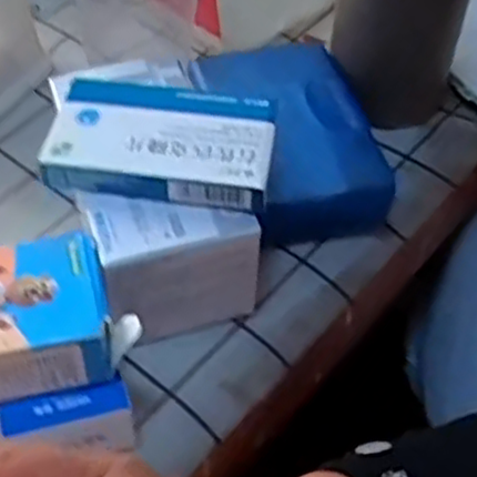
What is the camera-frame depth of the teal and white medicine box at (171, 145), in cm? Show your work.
Opposite edges: (48, 132), (271, 159)
Physical size across the view ≈ 10.3 cm
Apparent size = √((271 − 48)² + (159 − 132)²) = 225 px
Focal length ≈ 770 px
Depth = focal length × physical size ÷ apparent size = 770 × 10.3 ÷ 225 = 35.2 cm
